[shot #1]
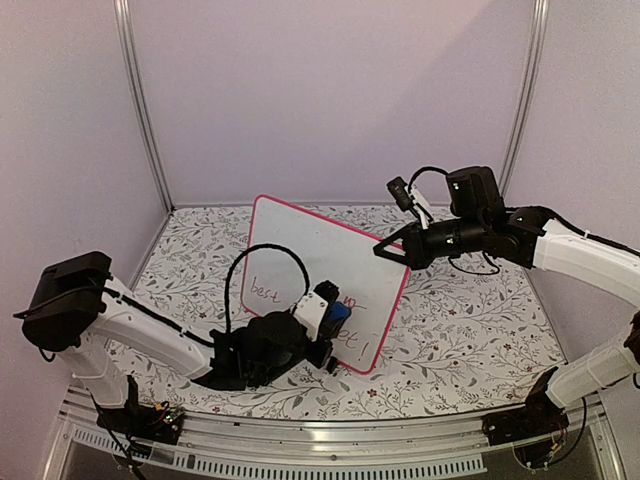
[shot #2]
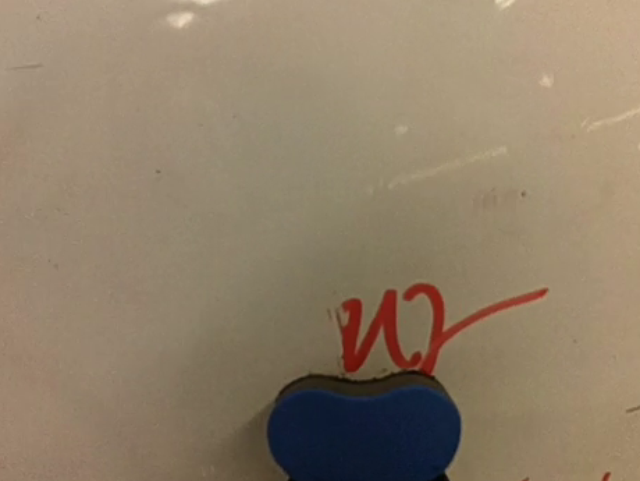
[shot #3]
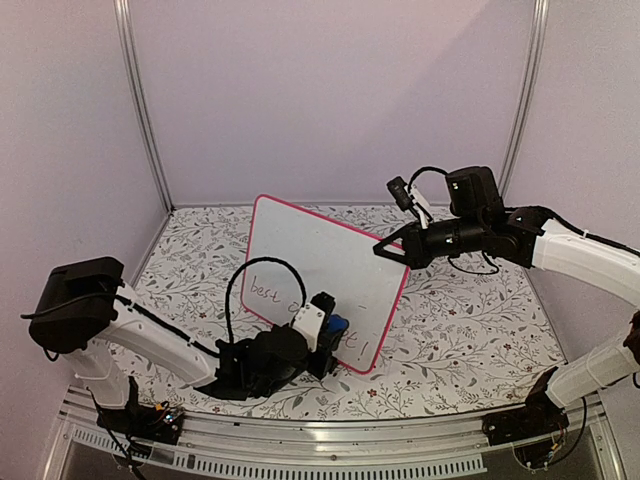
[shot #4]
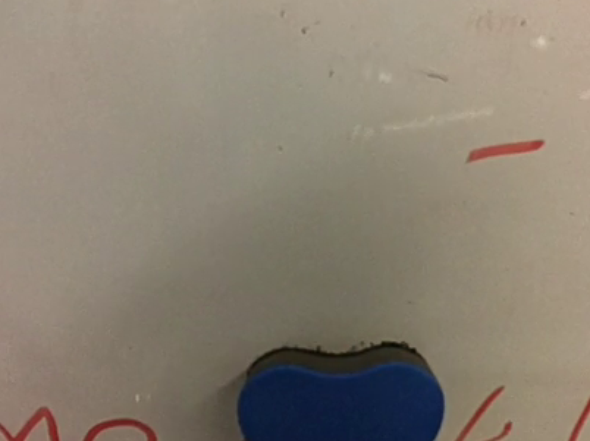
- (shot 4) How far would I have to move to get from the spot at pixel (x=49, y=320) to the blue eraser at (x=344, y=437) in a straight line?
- They're about 6.5 centimetres apart.
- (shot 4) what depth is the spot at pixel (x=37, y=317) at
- Depth: 9.8 centimetres.
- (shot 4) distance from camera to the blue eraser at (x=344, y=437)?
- It's about 8.2 centimetres away.
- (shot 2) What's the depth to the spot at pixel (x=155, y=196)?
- It's about 9.0 centimetres away.
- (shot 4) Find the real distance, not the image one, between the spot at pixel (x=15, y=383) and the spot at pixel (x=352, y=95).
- They're about 10.0 centimetres apart.
